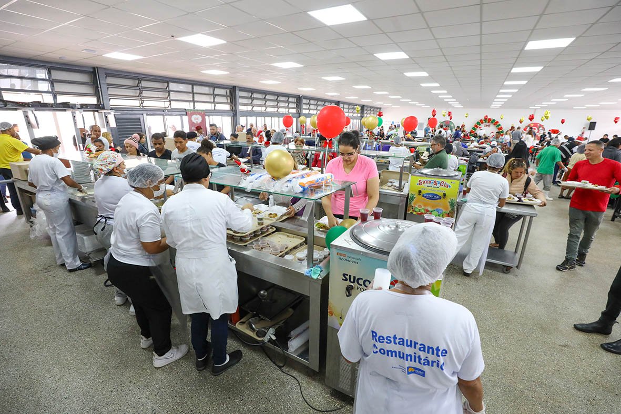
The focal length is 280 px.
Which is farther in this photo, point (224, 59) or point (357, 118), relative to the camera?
point (357, 118)

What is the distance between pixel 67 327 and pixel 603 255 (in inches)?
264

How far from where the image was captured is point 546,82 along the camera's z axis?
8.72 metres

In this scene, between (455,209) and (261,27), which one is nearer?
(455,209)

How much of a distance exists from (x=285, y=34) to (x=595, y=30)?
4595mm

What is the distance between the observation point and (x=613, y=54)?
5.27 metres

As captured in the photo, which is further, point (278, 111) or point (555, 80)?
point (278, 111)

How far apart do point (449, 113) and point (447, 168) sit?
14.5 m

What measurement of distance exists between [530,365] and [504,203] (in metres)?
1.78

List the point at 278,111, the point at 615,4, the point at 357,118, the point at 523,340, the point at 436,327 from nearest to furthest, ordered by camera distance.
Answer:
the point at 436,327, the point at 523,340, the point at 615,4, the point at 278,111, the point at 357,118

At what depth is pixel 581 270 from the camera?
363cm

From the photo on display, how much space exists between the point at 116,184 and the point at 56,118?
24.7 feet

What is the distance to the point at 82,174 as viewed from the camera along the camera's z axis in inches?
150

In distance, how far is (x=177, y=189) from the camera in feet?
8.30

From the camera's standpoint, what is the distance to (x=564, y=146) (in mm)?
7852

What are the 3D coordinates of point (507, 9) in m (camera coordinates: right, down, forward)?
(2.43, -2.45, 3.43)

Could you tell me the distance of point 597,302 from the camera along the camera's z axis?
2.98 metres

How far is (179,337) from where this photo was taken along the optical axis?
2.44m

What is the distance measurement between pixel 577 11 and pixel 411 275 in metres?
4.70

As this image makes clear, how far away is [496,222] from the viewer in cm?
388

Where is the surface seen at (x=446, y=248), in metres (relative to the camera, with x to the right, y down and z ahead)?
(0.43, 0.13, 0.88)

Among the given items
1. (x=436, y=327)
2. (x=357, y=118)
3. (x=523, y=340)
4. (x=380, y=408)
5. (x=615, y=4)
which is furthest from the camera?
(x=357, y=118)

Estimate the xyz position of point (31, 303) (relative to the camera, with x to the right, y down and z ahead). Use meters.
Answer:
(-2.87, 0.99, 2.85)
